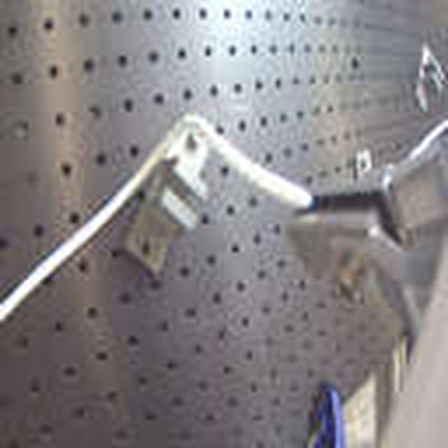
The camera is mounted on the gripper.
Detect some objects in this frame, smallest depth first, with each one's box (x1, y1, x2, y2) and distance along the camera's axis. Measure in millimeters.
1. metal bracket: [126, 133, 210, 273], 247 mm
2. blue plastic clip: [312, 385, 346, 448], 362 mm
3. metal bracket: [354, 150, 371, 178], 410 mm
4. metal bracket: [416, 46, 444, 112], 518 mm

